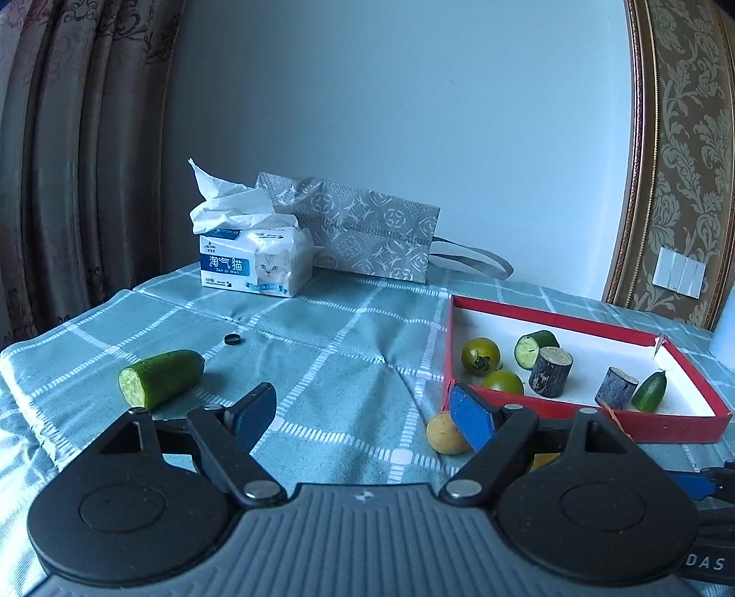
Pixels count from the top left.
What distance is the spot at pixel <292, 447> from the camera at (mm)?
197 millimeters.

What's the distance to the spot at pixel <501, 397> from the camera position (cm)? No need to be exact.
21 centimeters.

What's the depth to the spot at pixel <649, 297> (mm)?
594 millimeters.

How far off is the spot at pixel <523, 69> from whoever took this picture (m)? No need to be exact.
0.58 meters.

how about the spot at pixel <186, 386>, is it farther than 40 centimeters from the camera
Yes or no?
No.

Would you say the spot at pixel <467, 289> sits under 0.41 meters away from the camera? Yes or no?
No.

